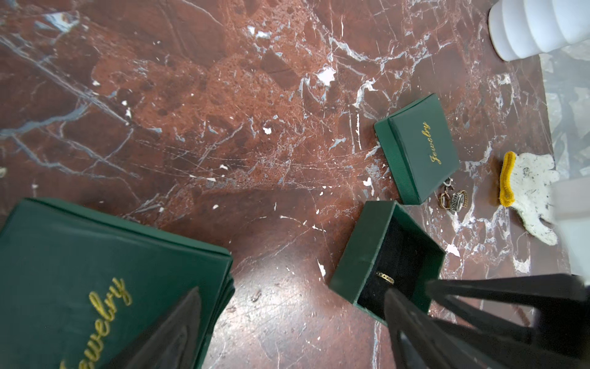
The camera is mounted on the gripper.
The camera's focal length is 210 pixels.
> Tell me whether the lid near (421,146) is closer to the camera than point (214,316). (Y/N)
N
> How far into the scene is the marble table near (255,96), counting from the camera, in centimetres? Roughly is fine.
~16 cm
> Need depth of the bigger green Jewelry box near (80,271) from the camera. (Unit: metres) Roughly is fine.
~0.08 m
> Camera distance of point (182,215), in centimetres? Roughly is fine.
~13 cm
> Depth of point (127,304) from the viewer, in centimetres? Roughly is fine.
~9 cm
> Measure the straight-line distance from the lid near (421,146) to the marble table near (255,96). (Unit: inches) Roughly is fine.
~7 in
